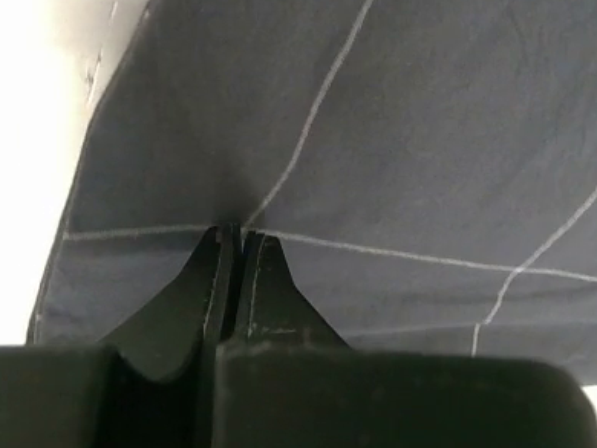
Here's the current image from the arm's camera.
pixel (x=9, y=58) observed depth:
4.2 inches.
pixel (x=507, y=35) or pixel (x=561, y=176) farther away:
Pixel (x=561, y=176).
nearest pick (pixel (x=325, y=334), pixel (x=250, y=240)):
Pixel (x=325, y=334).
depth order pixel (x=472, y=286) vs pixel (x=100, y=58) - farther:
Pixel (x=472, y=286).
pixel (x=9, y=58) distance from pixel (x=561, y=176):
5.3 inches.
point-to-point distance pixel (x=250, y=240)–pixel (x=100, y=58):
2.0 inches.
